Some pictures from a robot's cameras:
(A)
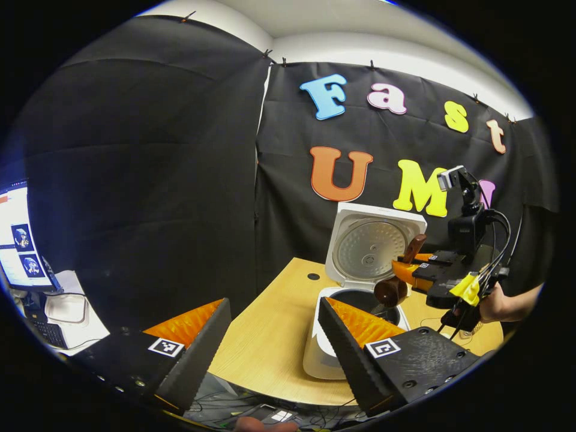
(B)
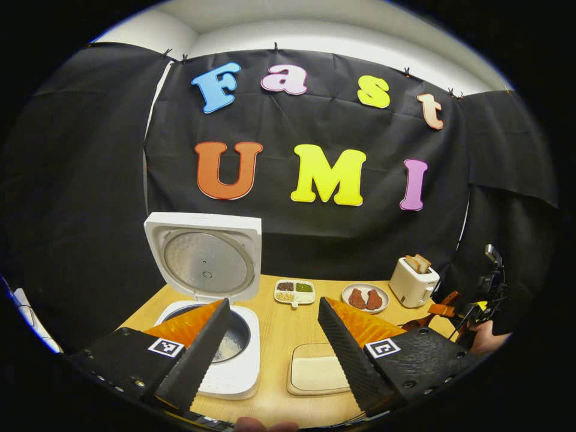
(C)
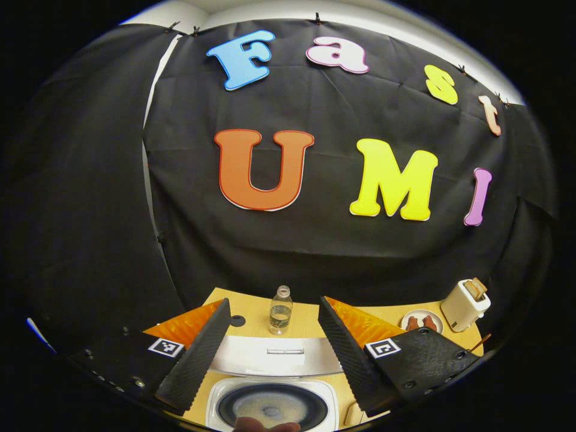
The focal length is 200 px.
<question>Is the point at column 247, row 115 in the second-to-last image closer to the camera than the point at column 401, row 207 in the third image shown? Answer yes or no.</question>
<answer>No.</answer>
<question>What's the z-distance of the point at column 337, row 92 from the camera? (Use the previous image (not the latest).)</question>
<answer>69.6 cm.</answer>
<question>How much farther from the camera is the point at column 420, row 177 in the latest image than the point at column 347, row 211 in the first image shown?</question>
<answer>16.1 cm.</answer>
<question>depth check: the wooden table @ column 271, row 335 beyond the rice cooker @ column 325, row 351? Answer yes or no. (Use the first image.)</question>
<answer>Yes.</answer>
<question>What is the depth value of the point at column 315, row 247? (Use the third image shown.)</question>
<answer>62.2 cm.</answer>
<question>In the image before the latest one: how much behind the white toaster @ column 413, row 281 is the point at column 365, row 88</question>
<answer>17.2 cm.</answer>
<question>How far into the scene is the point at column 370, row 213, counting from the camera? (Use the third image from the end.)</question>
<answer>37.3 cm.</answer>
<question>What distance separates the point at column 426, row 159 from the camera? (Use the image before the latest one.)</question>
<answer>73.6 cm.</answer>
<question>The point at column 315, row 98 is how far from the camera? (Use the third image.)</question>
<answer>48.6 cm.</answer>
